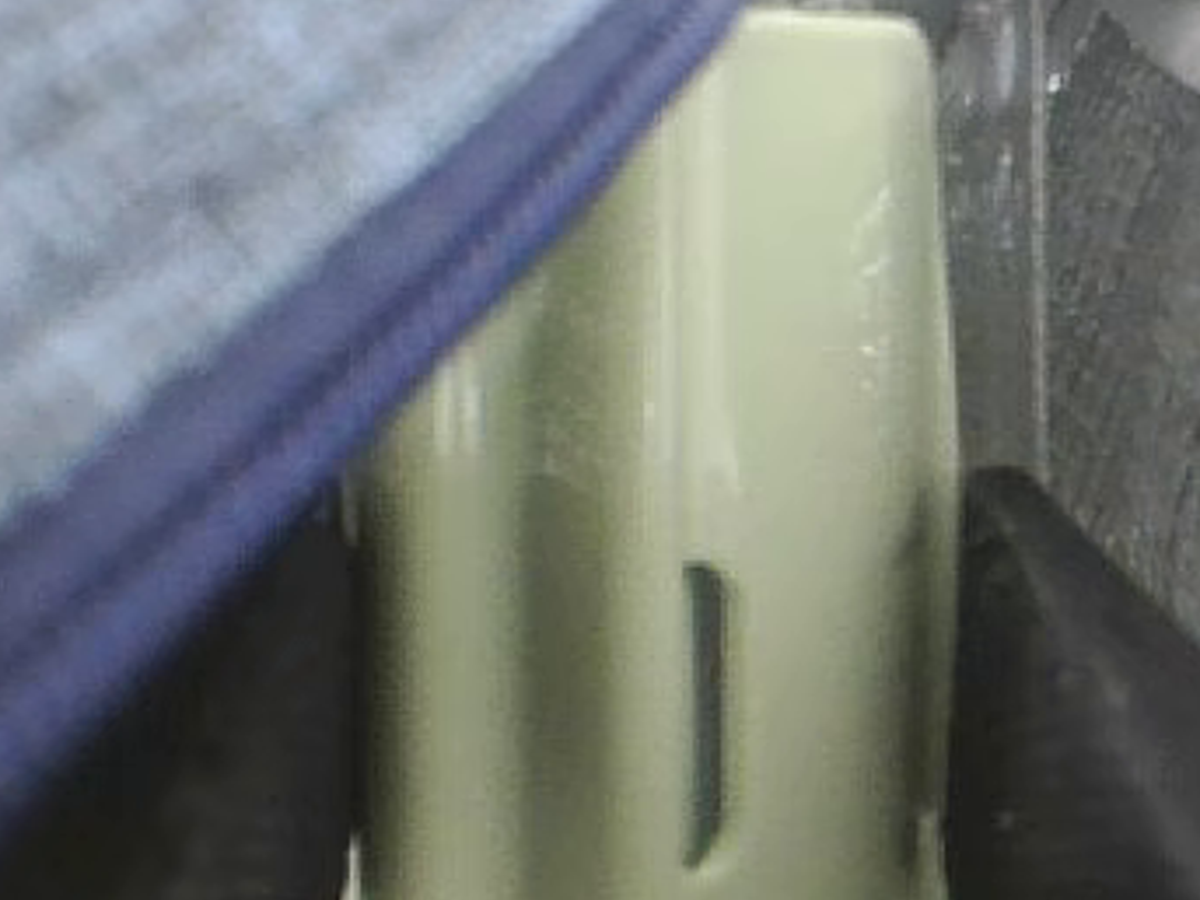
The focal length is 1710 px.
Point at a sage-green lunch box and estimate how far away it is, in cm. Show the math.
Pixel: (655, 607)
Edges: (373, 564), (953, 579)
Size in the image = √((953 − 373)² + (579 − 564)²) = 580 px
Actual size ≈ 3.5 cm
Depth = focal length × actual size / size in the image = 1710 × 3.5 / 580 = 10.3 cm
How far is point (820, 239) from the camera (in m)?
0.099
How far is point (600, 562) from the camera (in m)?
0.096
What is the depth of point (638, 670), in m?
0.094
